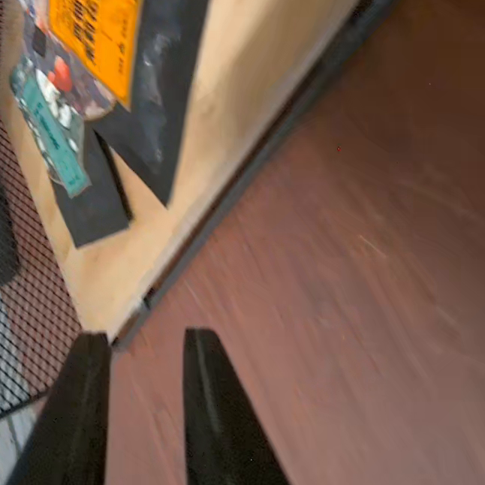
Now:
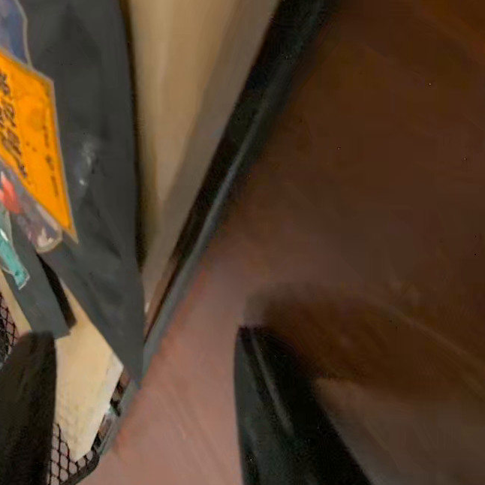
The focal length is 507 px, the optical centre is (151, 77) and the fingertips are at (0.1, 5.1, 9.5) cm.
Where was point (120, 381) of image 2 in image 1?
[159, 277]
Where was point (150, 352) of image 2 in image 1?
[194, 250]
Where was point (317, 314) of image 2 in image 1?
[362, 204]
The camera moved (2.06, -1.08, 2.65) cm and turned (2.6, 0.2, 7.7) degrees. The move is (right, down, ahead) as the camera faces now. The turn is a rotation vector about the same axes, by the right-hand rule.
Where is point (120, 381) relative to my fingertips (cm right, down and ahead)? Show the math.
Same point in image 1: (159, 277)
Lens distortion: small
Without the rotation = (159, 277) rotated by (-2.6, -0.2, -7.7) degrees = (186, 301)
Parallax in y = 301 − 381 = -80 px
Pixels from centre = 301 − 77 = 224 px
Depth = (focal length × move down − pixels from centre × move ahead) / parallax = (507 × (-1.08) − 224 × 2.65) / (-80) = (-547.56 − 593.6) / (-80) = -1141.16 / (-80) = 14.3 cm
Right of the camera ≈ -0.9 cm
Down from the camera ≈ 8.1 cm
Offset = (right, down, depth) − fingertips = (-0.9, 8.1, 14.3) − (0.1, 5.1, 9.5) = (-1.0, 3.0, 4.8) cm
Between the fingers? no
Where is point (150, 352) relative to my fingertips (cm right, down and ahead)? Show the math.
Same point in image 1: (194, 250)
Lens distortion: small
Without the rotation = (194, 250) rotated by (-2.6, -0.2, -7.7) degrees = (218, 269)
Parallax in y = 269 − 352 = -83 px
Pixels from centre = 269 − 77 = 192 px
Depth = (focal length × move down − pixels from centre × move ahead) / parallax = (507 × (-1.08) − 192 × 2.65) / (-83) = (-547.56 − 508.8) / (-83) = -1056.36 / (-83) = 12.7 cm
Right of the camera ≈ 0.0 cm
Down from the camera ≈ 6.4 cm
Offset = (right, down, depth) − fingertips = (0.0, 6.4, 12.7) − (0.1, 5.1, 9.5) = (-0.1, 1.3, 3.2) cm
Between the fingers? no
